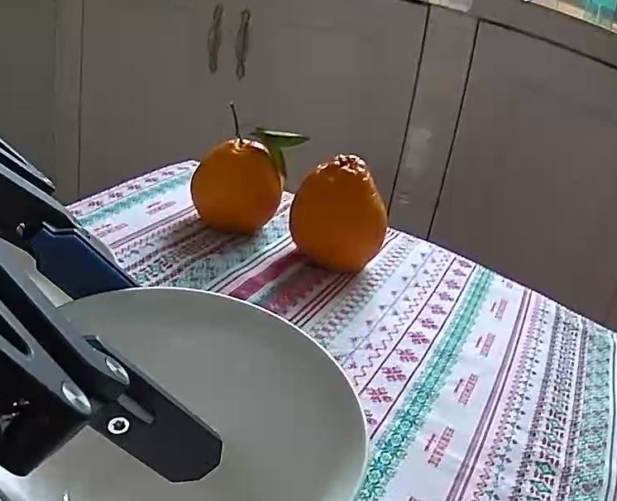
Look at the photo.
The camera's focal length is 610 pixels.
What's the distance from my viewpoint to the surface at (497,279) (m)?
Around 0.577 meters.

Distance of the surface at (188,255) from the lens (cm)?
Around 48.4 centimeters.

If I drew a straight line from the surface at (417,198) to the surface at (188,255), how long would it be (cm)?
Around 73.0 centimeters.

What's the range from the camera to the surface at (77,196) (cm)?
Around 144.3 centimeters.

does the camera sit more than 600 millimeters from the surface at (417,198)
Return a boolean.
True

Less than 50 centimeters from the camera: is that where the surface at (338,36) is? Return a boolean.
False

